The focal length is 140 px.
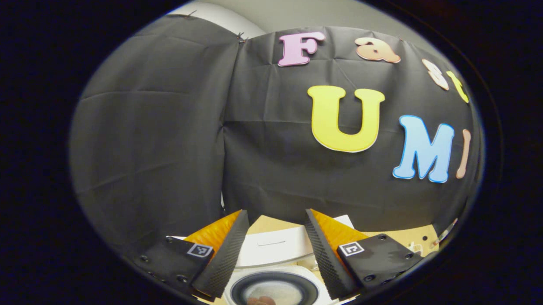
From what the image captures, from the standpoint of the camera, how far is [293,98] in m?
0.62

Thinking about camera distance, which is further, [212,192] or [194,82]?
[212,192]

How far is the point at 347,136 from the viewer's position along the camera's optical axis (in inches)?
20.91

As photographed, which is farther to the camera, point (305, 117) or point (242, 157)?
point (242, 157)

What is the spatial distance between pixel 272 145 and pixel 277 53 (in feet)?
2.07

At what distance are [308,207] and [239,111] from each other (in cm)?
70.5

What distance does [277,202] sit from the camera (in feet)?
2.45

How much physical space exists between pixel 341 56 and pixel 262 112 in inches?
22.05

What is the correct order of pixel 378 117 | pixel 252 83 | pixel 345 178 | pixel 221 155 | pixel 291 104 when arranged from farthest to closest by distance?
pixel 221 155, pixel 252 83, pixel 291 104, pixel 345 178, pixel 378 117

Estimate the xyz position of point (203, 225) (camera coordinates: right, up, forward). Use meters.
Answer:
(-0.454, -0.548, 0.721)

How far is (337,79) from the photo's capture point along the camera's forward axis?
1.694ft

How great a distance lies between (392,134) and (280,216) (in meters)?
0.78

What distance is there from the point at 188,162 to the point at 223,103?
427 mm

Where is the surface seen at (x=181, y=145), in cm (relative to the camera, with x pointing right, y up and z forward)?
(-44.5, 4.3, 58.8)

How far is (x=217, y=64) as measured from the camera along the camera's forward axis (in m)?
0.63

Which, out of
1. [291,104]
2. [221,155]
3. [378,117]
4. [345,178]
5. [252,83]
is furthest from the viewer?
[221,155]

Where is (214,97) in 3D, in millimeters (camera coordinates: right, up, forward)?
(-324, 357, 687)

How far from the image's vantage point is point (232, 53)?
27.02 inches

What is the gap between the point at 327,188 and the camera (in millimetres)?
602

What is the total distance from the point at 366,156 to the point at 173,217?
3.400 ft

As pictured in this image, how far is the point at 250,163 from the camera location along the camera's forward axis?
2.536 feet

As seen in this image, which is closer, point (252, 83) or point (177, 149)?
point (177, 149)

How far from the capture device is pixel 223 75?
2.261ft
